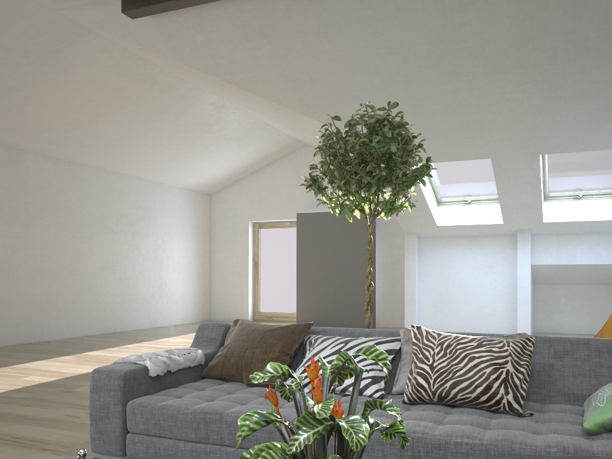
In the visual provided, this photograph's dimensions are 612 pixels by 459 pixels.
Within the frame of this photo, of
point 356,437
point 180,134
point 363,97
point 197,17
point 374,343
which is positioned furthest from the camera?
point 180,134

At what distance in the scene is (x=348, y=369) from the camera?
4.09 ft

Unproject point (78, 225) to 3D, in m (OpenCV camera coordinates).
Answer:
(-3.62, -0.05, 9.07)

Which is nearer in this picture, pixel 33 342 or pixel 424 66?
pixel 424 66

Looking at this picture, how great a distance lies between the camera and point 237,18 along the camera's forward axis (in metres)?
5.63

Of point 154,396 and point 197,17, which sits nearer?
point 154,396

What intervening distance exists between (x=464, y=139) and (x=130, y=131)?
505cm

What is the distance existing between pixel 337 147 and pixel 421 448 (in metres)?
1.85

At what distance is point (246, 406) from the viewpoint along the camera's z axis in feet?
7.52

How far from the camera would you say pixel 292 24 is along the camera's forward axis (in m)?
5.56

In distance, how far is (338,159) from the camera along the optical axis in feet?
10.7

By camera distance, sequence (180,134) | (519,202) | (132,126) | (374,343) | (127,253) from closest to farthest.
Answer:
(374,343) → (519,202) → (132,126) → (180,134) → (127,253)

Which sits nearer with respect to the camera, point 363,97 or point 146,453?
point 146,453

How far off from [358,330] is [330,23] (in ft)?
11.8

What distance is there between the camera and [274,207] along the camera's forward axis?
11.7 m

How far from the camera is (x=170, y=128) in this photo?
29.7ft

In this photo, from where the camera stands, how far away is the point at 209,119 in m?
9.18

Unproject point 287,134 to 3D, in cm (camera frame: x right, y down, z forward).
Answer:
(-34, -180, 1067)

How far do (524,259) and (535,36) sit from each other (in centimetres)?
427

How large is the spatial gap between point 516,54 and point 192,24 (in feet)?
10.6

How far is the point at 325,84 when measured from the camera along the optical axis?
20.5 ft

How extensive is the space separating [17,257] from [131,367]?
6.39 metres

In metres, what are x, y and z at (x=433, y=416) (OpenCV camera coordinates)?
(0.50, 0.74, 2.09)
